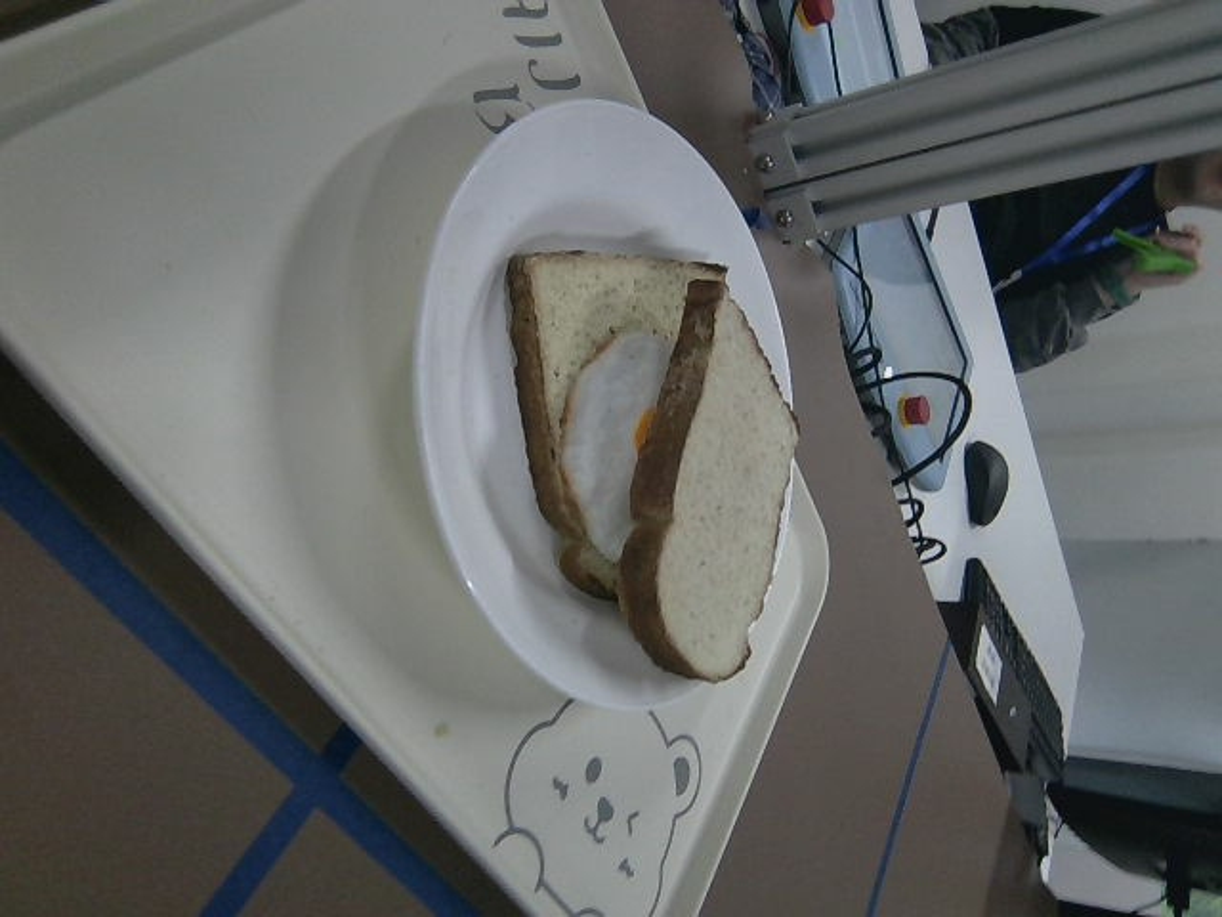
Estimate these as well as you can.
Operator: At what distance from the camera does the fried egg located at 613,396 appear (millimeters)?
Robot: 280
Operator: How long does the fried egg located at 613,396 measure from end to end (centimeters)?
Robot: 6.4
